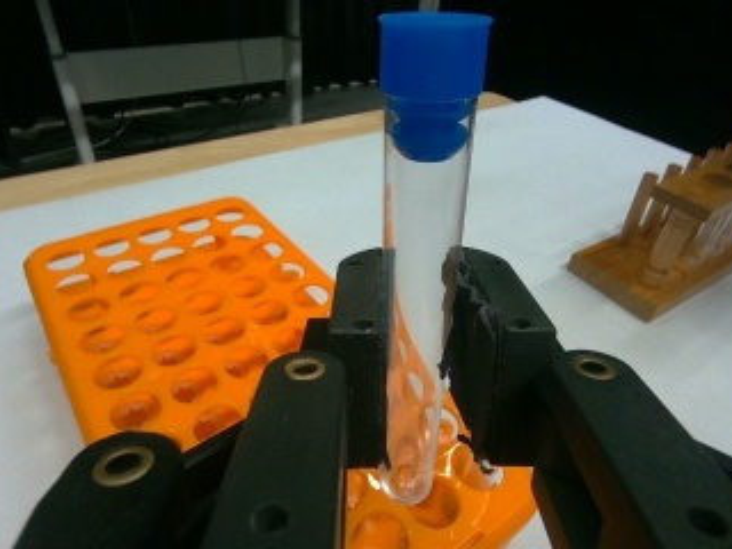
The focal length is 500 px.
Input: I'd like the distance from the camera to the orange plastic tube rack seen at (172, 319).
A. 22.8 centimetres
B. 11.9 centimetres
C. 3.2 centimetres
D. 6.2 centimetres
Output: A. 22.8 centimetres
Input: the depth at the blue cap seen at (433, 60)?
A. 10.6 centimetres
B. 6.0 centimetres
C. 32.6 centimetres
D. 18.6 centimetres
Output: B. 6.0 centimetres
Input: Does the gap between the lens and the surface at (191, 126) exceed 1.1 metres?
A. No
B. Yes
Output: B. Yes
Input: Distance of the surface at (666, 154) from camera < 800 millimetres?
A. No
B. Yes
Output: B. Yes
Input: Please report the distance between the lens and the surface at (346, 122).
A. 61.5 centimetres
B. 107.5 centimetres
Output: A. 61.5 centimetres
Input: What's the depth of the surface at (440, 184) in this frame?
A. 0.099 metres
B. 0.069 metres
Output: B. 0.069 metres
